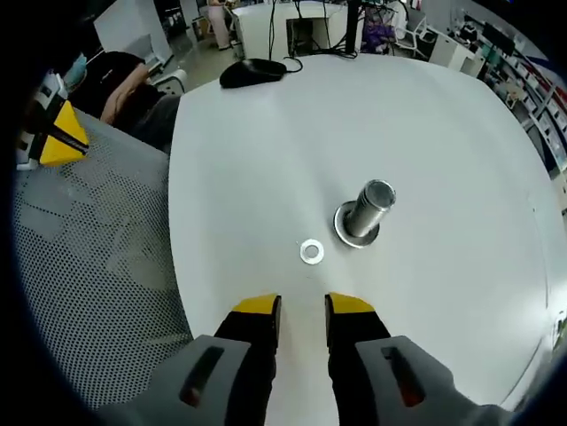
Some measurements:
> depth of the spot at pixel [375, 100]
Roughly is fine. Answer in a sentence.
In camera coordinates, the spot at pixel [375, 100] has a depth of 21cm.
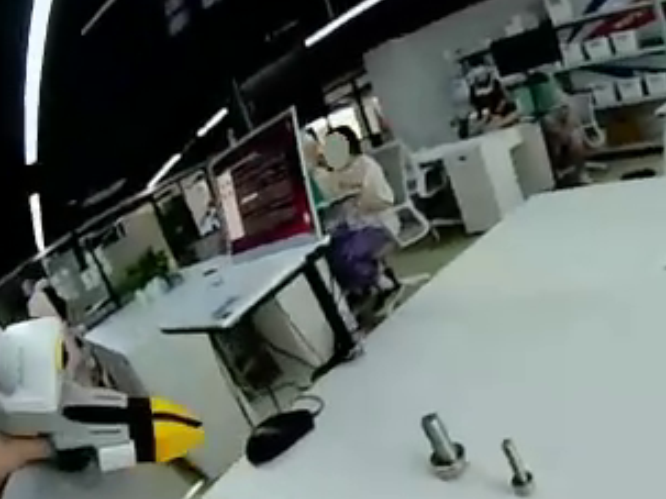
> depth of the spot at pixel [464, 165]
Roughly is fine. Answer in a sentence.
In camera coordinates, the spot at pixel [464, 165] has a depth of 384cm.
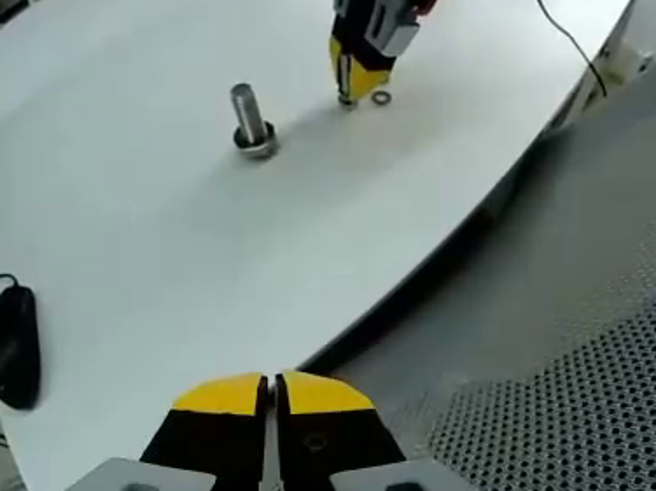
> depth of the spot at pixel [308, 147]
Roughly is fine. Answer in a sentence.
In camera coordinates, the spot at pixel [308, 147] has a depth of 31cm.
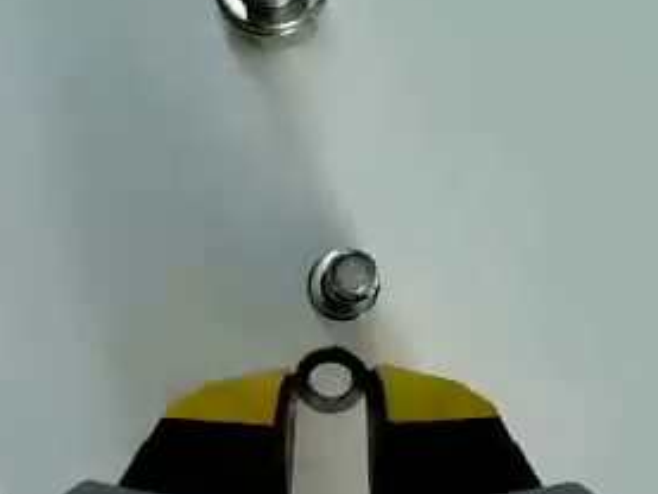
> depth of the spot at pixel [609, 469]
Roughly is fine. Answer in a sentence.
In camera coordinates, the spot at pixel [609, 469] has a depth of 14cm.
